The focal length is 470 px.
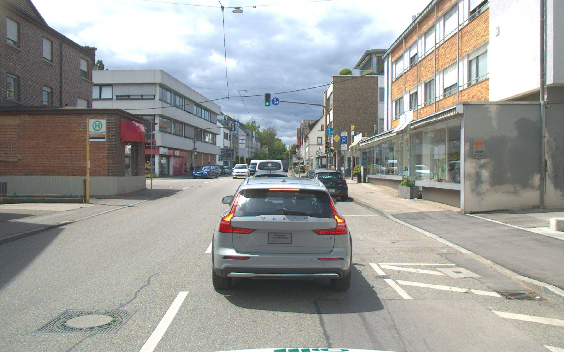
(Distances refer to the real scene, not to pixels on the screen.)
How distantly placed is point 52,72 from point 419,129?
2392cm

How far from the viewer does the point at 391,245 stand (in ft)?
33.8

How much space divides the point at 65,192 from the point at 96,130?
17.6 ft

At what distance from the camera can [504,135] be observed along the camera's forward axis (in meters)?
15.3

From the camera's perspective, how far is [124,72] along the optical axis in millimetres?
57175

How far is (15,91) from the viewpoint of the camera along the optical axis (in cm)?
2728

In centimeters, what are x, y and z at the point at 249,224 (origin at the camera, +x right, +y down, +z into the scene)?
(-44, 58, 565)

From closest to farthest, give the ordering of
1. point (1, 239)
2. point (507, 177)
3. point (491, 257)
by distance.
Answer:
point (491, 257), point (1, 239), point (507, 177)

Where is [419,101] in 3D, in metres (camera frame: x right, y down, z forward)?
(8.26, -4.29, 29.52)

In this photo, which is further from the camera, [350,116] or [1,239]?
[350,116]

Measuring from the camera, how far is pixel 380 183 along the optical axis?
100 feet

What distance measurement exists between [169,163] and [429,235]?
179ft

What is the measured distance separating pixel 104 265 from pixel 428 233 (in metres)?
7.69

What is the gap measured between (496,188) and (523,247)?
6.24 metres

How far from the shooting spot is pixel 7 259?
8950 mm

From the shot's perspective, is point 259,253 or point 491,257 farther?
point 491,257

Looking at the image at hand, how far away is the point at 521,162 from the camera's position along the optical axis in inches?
601

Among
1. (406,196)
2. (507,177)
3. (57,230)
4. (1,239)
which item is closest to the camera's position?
(1,239)

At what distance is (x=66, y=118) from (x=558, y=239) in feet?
73.0

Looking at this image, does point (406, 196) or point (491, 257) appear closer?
point (491, 257)

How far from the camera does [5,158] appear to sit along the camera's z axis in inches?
945

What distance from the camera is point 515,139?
15.3 metres

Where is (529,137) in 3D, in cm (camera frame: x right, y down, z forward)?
(782, -111, 1527)
